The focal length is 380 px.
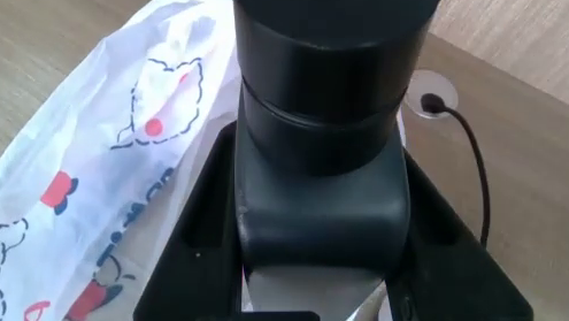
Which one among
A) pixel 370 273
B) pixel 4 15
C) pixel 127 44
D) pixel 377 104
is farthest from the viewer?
pixel 4 15

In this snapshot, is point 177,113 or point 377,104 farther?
point 177,113

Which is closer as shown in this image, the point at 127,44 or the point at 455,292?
the point at 455,292

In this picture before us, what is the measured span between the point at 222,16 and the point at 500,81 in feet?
0.980

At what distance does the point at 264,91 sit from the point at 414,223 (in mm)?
50

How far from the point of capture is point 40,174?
214mm

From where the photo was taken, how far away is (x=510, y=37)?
1.219ft

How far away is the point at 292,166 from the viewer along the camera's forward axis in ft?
0.249

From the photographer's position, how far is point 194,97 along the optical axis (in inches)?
11.05

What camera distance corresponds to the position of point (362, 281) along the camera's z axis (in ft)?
0.297

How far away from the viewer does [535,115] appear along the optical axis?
1.236ft

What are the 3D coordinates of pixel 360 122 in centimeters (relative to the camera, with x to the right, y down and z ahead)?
(1.3, -0.7, 6.4)

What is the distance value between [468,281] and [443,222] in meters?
0.017

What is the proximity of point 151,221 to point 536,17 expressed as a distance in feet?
1.246

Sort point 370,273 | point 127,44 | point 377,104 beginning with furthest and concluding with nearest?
point 127,44, point 370,273, point 377,104

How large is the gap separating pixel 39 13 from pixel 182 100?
0.725ft

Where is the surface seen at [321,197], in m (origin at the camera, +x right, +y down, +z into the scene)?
(0.007, 0.007, 0.077)

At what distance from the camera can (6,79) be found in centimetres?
33.0

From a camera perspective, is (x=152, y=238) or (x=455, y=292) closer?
(x=455, y=292)

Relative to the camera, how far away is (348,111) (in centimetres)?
6.0

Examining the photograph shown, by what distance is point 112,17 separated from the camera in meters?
0.372

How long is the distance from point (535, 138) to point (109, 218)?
1.249 feet

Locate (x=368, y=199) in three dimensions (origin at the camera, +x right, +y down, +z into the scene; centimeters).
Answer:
(1.7, 0.8, 7.7)
